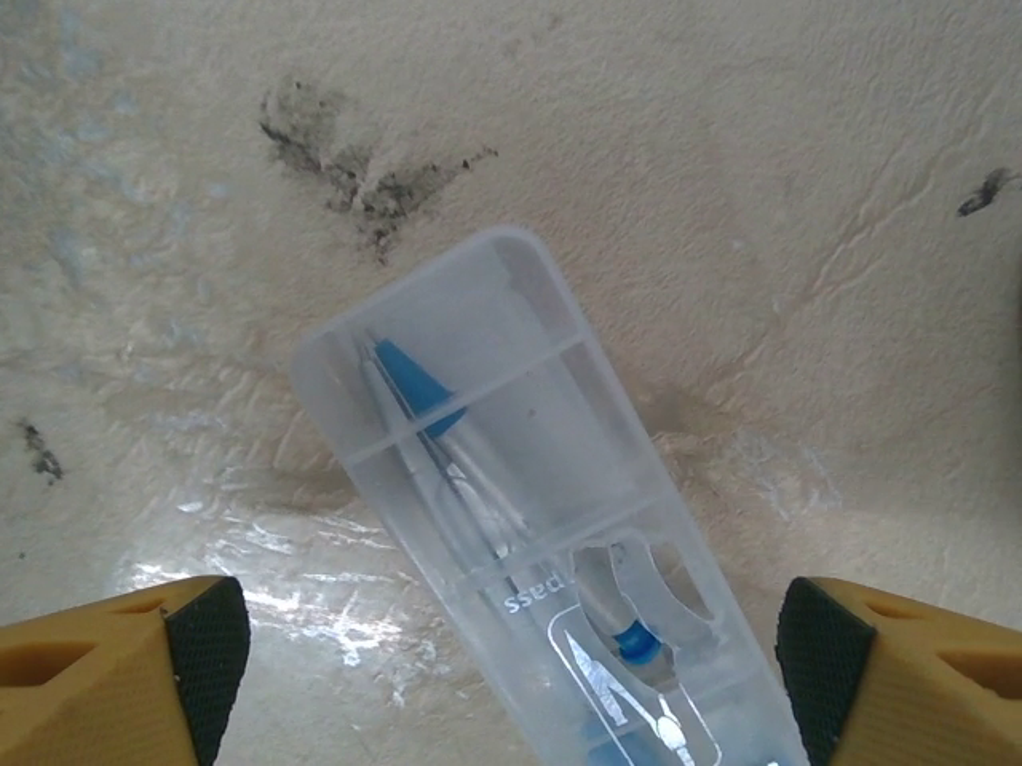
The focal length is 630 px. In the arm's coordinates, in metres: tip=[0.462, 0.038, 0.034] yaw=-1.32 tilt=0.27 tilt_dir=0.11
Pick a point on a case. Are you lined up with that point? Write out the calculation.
Case: at (511, 511)
Spot straight below the gripper: (508, 548)
Offset right in the picture ≈ 0.000 m
Offset up in the picture ≈ 0.007 m
Picture right, in the arm's axes = (cos(yaw), sin(yaw)) = (cos(-1.32), sin(-1.32)) = (0.248, -0.969)
Picture up, in the arm's axes = (-sin(yaw), cos(yaw)) = (0.969, 0.248)
Move = offset right * picture right + offset up * picture up = 0.000 * (0.248, -0.969) + 0.007 * (0.969, 0.248) = (0.007, 0.002) m
Target = tip + move = (0.462, 0.038) + (0.007, 0.002) = (0.469, 0.040) m
Length of the move = sqrt(0.007^2 + 0.002^2) = 0.007 m
Lined up (within 0.02 m)? 0.007 < 0.02, so yes
